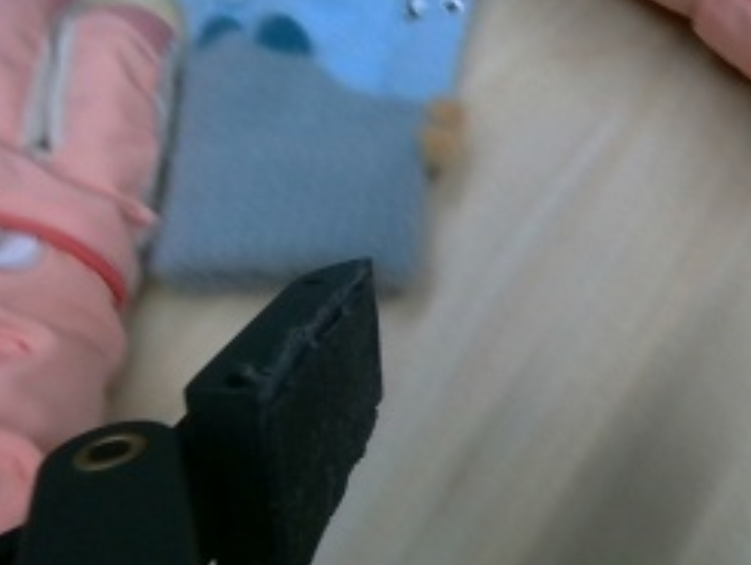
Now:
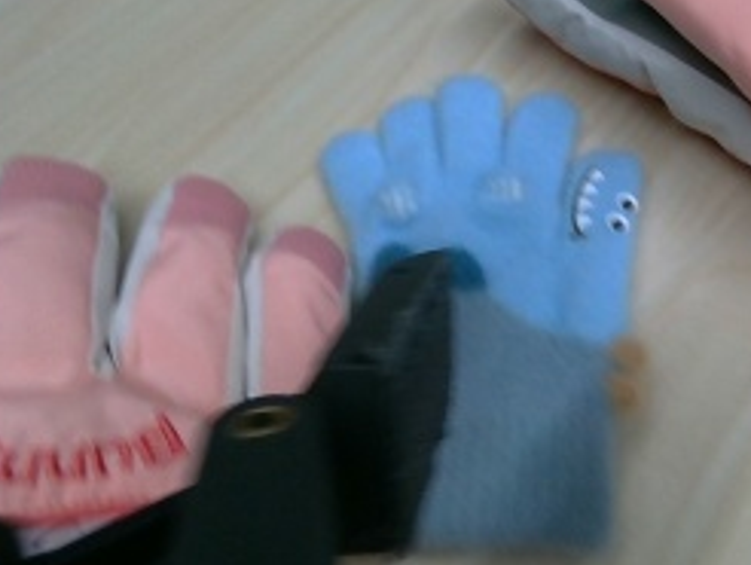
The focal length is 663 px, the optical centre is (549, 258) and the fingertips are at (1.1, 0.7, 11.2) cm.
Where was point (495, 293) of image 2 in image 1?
[320, 61]
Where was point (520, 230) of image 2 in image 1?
[353, 9]
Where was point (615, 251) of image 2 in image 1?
[446, 29]
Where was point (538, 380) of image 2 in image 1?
[354, 133]
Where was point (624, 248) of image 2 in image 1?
[456, 28]
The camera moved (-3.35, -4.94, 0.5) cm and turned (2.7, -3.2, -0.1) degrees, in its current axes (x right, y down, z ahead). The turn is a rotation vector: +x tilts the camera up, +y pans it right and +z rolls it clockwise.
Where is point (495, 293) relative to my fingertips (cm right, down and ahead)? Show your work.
In image 1: (320, 61)
Lens distortion: small
Without the rotation = (320, 61) rotated by (-2.7, 3.2, 0.1) degrees = (364, 97)
Parallax in y = 97 - 293 = -196 px
Pixels from centre = 97 - 258 = -161 px
Depth = (focal length * move down - pixels from centre * move ahead) / parallax = (663 * (-4.94) - (-161) * 0.5) / (-196) = (-3275.22 - (-80.5)) / (-196) = -3194.72 / (-196) = 16.3 cm
Right of the camera = (x - centre x) * depth / focal length = (495 - 549) * 16.3 / 663 = -1.3 cm
Down from the camera = (y - centre y) * depth / focal length = (293 - 258) * 16.3 / 663 = 0.9 cm
Offset = (right, down, depth) - fingertips = (-1.3, 0.9, 16.3) - (1.1, 0.7, 11.2) = (-2.4, 0.2, 5.1) cm
Between the fingers? no
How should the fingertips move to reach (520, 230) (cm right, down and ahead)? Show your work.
In image 1: (353, 9)
Lens distortion: small
Without the rotation = (353, 9) rotated by (-2.7, 3.2, 0.1) degrees = (396, 47)
Parallax in y = 47 - 230 = -183 px
Pixels from centre = 47 - 258 = -211 px
Depth = (focal length * move down - pixels from centre * move ahead) / parallax = (663 * (-4.94) - (-211) * 0.5) / (-183) = (-3275.22 - (-105.5)) / (-183) = -3169.72 / (-183) = 17.3 cm
Right of the camera = (x - centre x) * depth / focal length = (520 - 549) * 17.3 / 663 = -0.8 cm
Down from the camera = (y - centre y) * depth / focal length = (230 - 258) * 17.3 / 663 = -0.7 cm
Offset = (right, down, depth) - fingertips = (-0.8, -0.7, 17.3) - (1.1, 0.7, 11.2) = (-1.9, -1.4, 6.1) cm
Between the fingers? no
